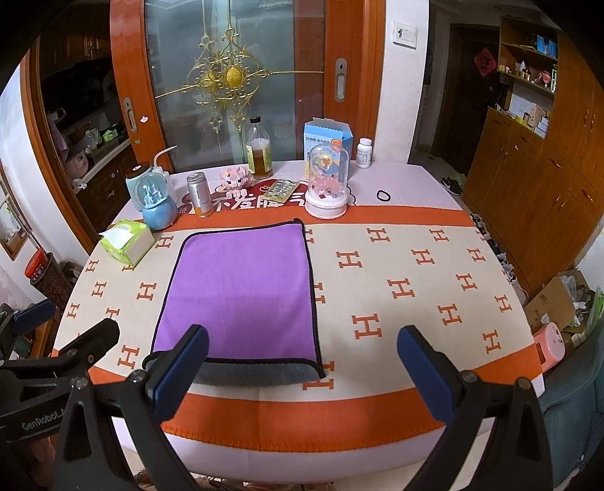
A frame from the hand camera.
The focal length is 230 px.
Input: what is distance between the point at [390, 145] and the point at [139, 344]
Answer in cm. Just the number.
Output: 96.9
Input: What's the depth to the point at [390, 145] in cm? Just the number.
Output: 75.8
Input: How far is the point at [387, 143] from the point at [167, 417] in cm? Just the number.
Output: 92.7
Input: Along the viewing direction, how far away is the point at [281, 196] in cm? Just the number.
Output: 61.3
